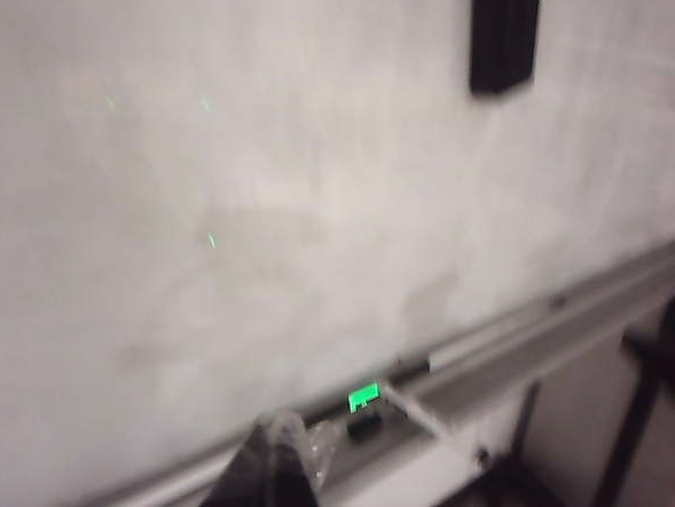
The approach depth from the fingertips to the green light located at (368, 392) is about 31.5 centimeters.
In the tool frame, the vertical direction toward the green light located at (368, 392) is down.
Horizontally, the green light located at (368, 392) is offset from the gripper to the right.
